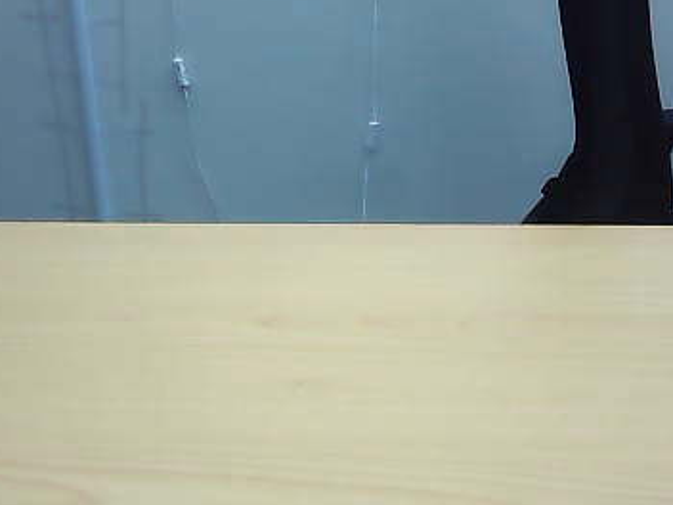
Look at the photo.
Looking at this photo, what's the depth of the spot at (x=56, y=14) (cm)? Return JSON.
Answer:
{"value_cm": 191.0}
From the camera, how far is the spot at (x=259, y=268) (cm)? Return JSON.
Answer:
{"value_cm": 67.0}
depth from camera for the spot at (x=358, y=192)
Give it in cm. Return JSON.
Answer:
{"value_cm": 207.4}
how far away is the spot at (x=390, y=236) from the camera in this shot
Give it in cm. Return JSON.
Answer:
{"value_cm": 74.0}
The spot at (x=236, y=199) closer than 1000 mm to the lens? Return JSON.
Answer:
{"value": false}
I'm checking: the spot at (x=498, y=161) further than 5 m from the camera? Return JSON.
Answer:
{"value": false}
